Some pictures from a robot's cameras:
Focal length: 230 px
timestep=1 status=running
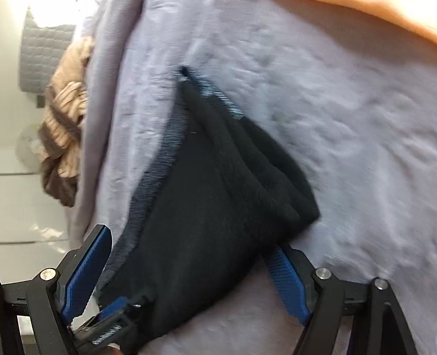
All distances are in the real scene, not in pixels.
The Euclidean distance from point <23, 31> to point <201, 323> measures 176.3 centimeters.
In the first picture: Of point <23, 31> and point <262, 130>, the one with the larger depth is point <23, 31>.
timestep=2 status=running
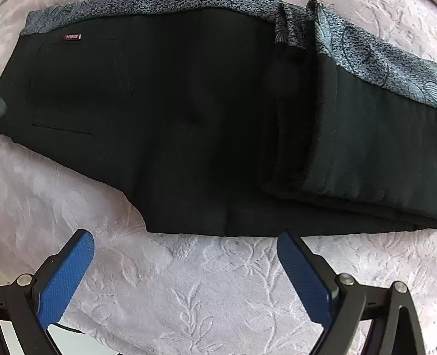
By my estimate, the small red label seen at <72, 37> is 16.7 centimeters from the camera.
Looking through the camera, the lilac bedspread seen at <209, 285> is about 17.1 centimeters away.
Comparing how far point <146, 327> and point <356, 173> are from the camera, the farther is point <146, 327>.
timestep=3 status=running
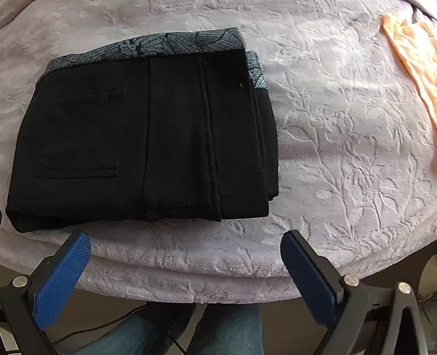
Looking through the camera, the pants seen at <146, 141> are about 19.2 centimeters away.
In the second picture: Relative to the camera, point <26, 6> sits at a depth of 18.4 centimeters.
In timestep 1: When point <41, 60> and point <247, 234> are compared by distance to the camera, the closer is point <247, 234>.
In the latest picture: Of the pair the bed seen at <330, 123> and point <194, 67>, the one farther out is the bed seen at <330, 123>.
